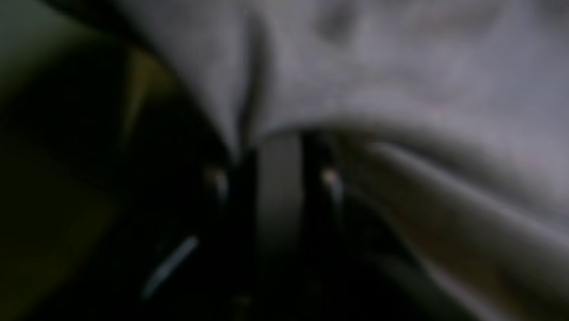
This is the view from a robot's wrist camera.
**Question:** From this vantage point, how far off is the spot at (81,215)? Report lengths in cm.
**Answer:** 21.8 centimeters.

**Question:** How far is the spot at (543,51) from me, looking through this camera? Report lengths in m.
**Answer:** 0.286 meters.

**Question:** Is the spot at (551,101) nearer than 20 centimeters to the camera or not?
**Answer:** No.

